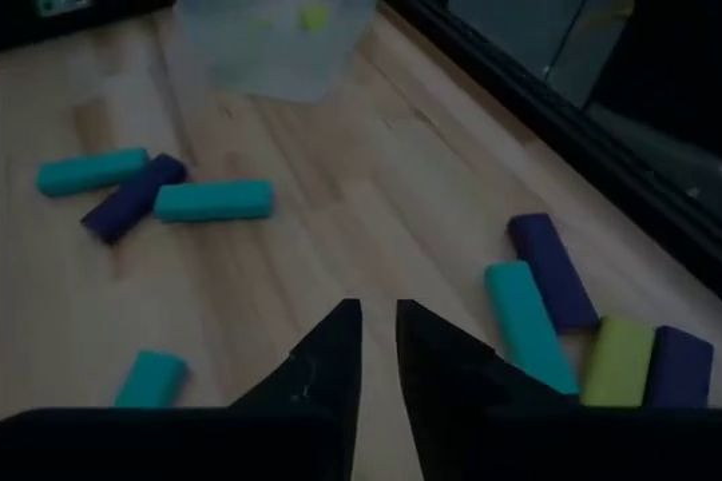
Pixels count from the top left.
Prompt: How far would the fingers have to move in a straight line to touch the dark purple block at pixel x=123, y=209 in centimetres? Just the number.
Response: 23.6

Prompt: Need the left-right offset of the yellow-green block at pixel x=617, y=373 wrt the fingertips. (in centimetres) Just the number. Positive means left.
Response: -12.6

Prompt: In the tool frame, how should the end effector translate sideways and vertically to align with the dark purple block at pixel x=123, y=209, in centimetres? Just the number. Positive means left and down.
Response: (15.2, 2.3)

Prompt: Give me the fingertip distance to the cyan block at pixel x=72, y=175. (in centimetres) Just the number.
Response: 28.9

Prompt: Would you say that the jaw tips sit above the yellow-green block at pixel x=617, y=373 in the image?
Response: yep

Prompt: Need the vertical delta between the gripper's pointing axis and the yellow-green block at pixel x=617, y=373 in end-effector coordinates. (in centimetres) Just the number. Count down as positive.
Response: 7.6

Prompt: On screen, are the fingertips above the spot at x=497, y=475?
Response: yep

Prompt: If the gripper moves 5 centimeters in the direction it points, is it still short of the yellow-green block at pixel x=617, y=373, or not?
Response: yep

